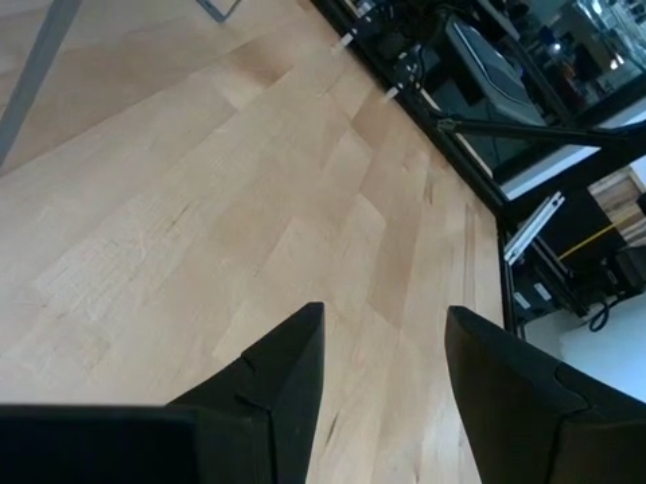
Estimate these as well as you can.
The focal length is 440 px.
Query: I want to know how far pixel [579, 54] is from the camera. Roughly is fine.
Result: 2613 millimeters
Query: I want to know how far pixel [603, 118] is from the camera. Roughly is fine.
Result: 2545 millimeters
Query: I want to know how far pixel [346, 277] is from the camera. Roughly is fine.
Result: 370 millimeters
